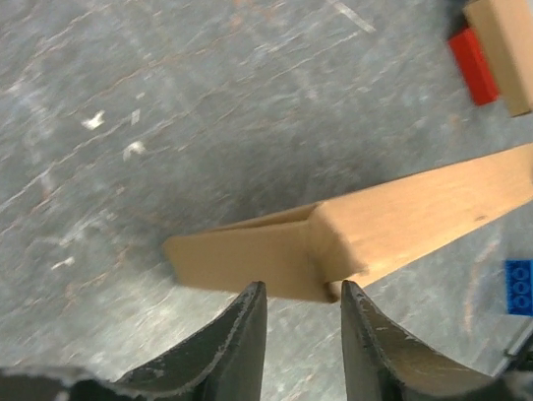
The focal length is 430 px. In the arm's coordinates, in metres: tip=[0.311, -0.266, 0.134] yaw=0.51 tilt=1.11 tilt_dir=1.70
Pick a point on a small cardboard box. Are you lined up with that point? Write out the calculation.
Small cardboard box: at (351, 236)
Where the gripper would land, going straight down: (172, 287)
Error right in the image: about 0.009 m
Error up in the image: about 0.019 m
Image right, in the arm's axes = (cos(yaw), sin(yaw)) = (cos(0.51), sin(0.51)) = (0.873, 0.488)
Image up, in the arm's axes = (-sin(yaw), cos(yaw)) = (-0.488, 0.873)
Move = error right * image right + error up * image up = 0.009 * (0.873, 0.488) + 0.019 * (-0.488, 0.873) = (-0.001, 0.021) m
Goal = tip + move = (0.311, -0.266) + (-0.001, 0.021) = (0.310, -0.245) m
Length of the move = sqrt((-0.001)^2 + 0.021^2) = 0.021 m
Lined up (within 0.02 m)? 0.021 >= 0.02, so no
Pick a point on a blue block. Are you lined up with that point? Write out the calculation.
Blue block: at (525, 270)
Where the gripper would land, going straight down: (172, 287)
Error right in the image: about 0.403 m
Error up in the image: about 0.013 m
Image right, in the arm's axes = (cos(yaw), sin(yaw)) = (cos(0.51), sin(0.51)) = (0.873, 0.488)
Image up, in the arm's axes = (-sin(yaw), cos(yaw)) = (-0.488, 0.873)
Move = error right * image right + error up * image up = 0.403 * (0.873, 0.488) + 0.013 * (-0.488, 0.873) = (0.345, 0.208) m
Goal = tip + move = (0.311, -0.266) + (0.345, 0.208) = (0.656, -0.058) m
Length of the move = sqrt(0.345^2 + 0.208^2) = 0.403 m
Lined up (within 0.02 m)? 0.403 >= 0.02, so no
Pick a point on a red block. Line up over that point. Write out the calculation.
Red block: at (464, 44)
Where the gripper would land, going straight down: (172, 287)
Error right in the image: about 0.291 m
Error up in the image: about 0.244 m
Image right, in the arm's axes = (cos(yaw), sin(yaw)) = (cos(0.51), sin(0.51)) = (0.873, 0.488)
Image up, in the arm's axes = (-sin(yaw), cos(yaw)) = (-0.488, 0.873)
Move = error right * image right + error up * image up = 0.291 * (0.873, 0.488) + 0.244 * (-0.488, 0.873) = (0.135, 0.355) m
Goal = tip + move = (0.311, -0.266) + (0.135, 0.355) = (0.446, 0.089) m
Length of the move = sqrt(0.135^2 + 0.355^2) = 0.380 m
Lined up to begin with (within 0.02 m)? 0.380 >= 0.02, so no
